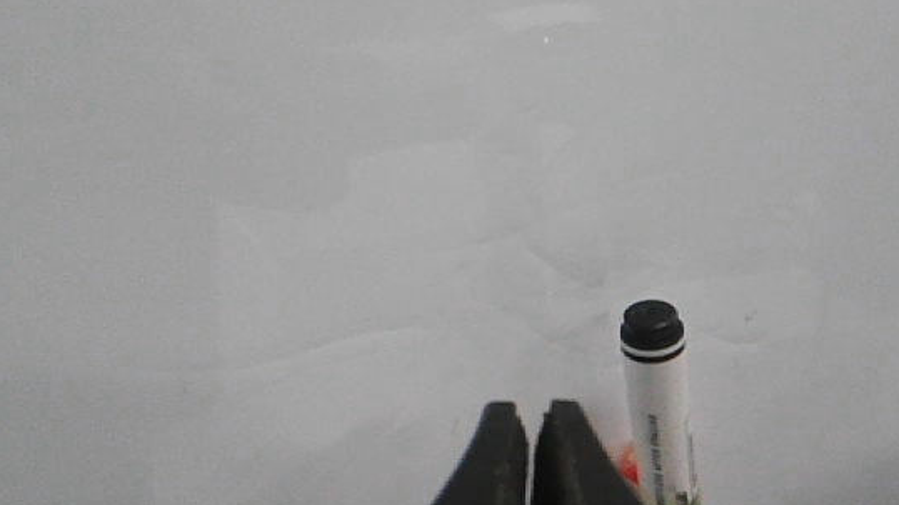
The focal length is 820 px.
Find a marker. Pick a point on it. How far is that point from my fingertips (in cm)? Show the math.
Where the fingertips would meet: pixel (528, 460), depth ≈ 11.6 cm
Marker: pixel (657, 419), depth ≈ 20.4 cm
Ahead = object depth - fingertip depth = 20.4 - 11.6 = 8.8 cm
Right of the fingertips ≈ 3.2 cm
Down from the fingertips ≈ 1.5 cm
Total distance = sqrt(ahead^2 + right^2 + down^2) = sqrt(8.8^2 + 3.2^2 + 1.5^2) = 9.5 cm
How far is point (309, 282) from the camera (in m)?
0.180
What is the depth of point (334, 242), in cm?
17.9
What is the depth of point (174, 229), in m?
0.166
